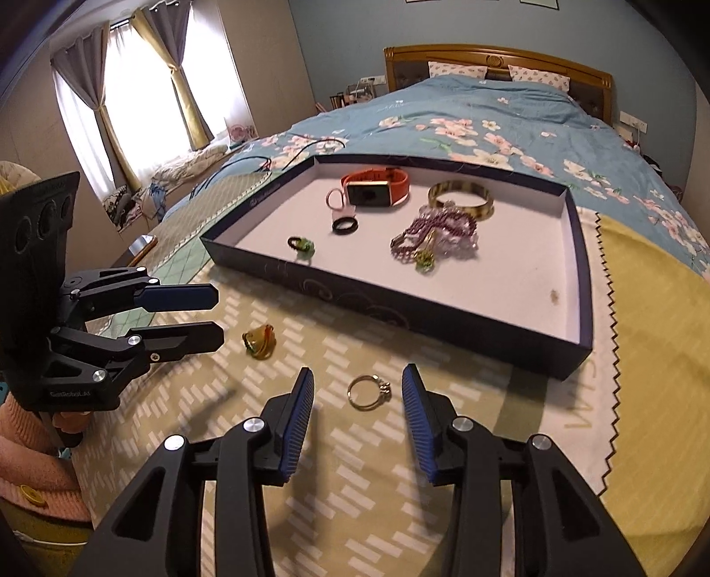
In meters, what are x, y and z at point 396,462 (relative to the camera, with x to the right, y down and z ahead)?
(0.018, 0.070, 0.107)

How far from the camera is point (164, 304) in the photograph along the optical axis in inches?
5.89

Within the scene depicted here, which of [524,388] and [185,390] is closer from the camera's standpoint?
[524,388]

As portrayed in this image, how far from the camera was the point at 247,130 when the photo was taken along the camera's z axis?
1995 millimetres

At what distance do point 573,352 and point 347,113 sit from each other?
1.334 meters

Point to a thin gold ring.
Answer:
[368,392]

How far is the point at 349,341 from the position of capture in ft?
0.512

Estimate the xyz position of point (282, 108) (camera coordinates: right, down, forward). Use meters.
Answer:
(-0.712, -1.909, 2.044)

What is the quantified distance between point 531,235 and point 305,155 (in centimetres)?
77.4

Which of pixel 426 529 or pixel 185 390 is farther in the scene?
pixel 185 390

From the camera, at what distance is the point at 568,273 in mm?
151

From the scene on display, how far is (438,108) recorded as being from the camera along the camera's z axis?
0.703 metres

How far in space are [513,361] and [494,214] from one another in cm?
14.8

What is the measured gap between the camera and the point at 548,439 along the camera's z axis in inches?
2.46

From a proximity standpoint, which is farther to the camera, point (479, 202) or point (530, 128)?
point (530, 128)

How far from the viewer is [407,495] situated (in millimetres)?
96

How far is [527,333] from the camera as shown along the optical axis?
10.4 cm

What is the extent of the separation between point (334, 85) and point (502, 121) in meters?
2.215
